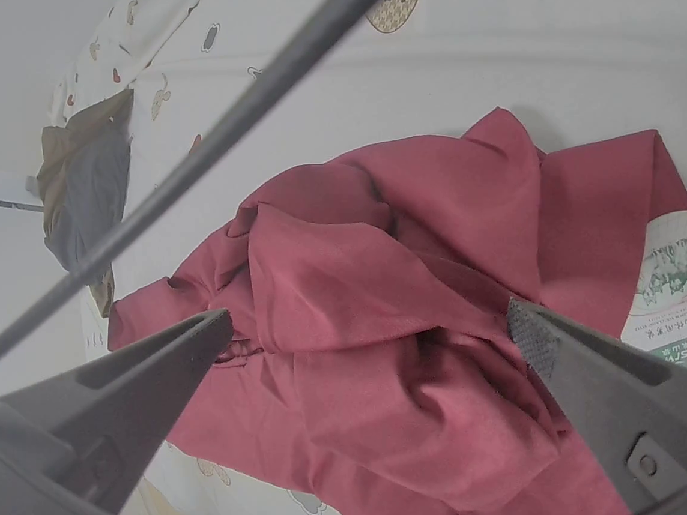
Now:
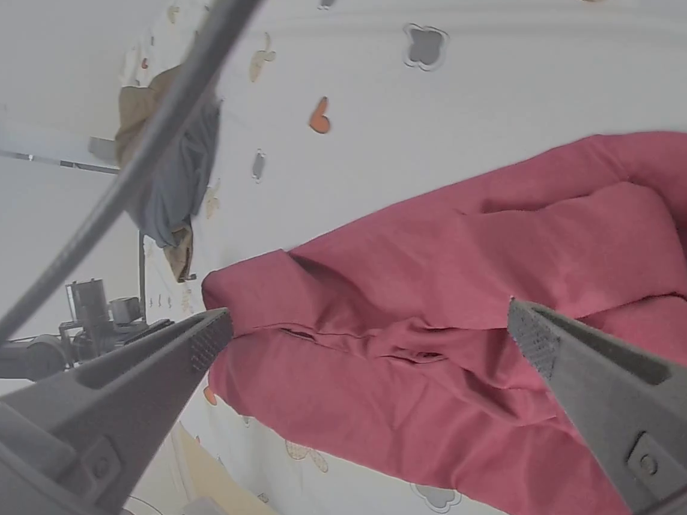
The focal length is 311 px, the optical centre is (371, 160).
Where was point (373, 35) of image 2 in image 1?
[233, 77]
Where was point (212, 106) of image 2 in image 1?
[124, 144]
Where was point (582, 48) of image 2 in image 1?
[376, 78]
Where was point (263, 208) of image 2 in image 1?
[159, 240]
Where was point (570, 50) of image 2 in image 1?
[366, 81]
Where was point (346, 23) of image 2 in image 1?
[217, 66]
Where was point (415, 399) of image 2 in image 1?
[264, 408]
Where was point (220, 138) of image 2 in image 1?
[130, 175]
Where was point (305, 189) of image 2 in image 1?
[186, 220]
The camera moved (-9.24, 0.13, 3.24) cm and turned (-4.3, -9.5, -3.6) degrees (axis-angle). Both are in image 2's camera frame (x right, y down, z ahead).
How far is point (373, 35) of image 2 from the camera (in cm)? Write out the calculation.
In image 1: (233, 77)
Lens distortion: too large to triangulate
Estimated depth ≈ 29.9 cm
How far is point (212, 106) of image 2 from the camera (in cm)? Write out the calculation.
In image 1: (124, 144)
Lens distortion: too large to triangulate
Estimated depth ≈ 57.6 cm
